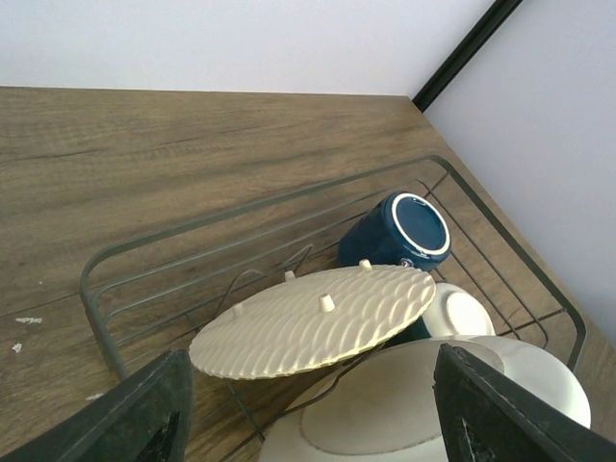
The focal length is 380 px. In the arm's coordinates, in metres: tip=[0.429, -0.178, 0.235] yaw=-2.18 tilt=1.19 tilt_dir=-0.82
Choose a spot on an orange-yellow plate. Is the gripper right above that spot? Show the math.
Orange-yellow plate: at (318, 320)
Where the gripper would land: below the picture
Offset right in the picture ≈ 0.048 m
Offset up in the picture ≈ 0.066 m
Picture right, in the arm's axes = (cos(yaw), sin(yaw)) = (cos(-2.18), sin(-2.18)) = (-0.572, -0.820)
Picture up, in the arm's axes = (-sin(yaw), cos(yaw)) = (0.820, -0.572)
Move = offset right × picture right + offset up × picture up = 0.048 × (-0.572, -0.820) + 0.066 × (0.820, -0.572) = (0.027, -0.077) m
Target = tip + move = (0.429, -0.178) + (0.027, -0.077) = (0.456, -0.255) m
Length of the move = √(0.027² + (-0.077)²) = 0.082 m
Lined up (within 0.02 m)? 0.082 ≥ 0.02, so no
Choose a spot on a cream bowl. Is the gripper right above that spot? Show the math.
Cream bowl: at (464, 313)
Where the gripper would land: below the picture
Offset right in the picture ≈ 0.231 m
Offset up in the picture ≈ 0.137 m
Picture right, in the arm's axes = (cos(yaw), sin(yaw)) = (cos(-2.18), sin(-2.18)) = (-0.572, -0.820)
Picture up, in the arm's axes = (-sin(yaw), cos(yaw)) = (0.820, -0.572)
Move = offset right × picture right + offset up × picture up = 0.231 × (-0.572, -0.820) + 0.137 × (0.820, -0.572) = (-0.020, -0.268) m
Target = tip + move = (0.429, -0.178) + (-0.020, -0.268) = (0.409, -0.446) m
Length of the move = √((-0.020)² + (-0.268)²) = 0.269 m
Lined up (within 0.02 m)? 0.269 ≥ 0.02, so no
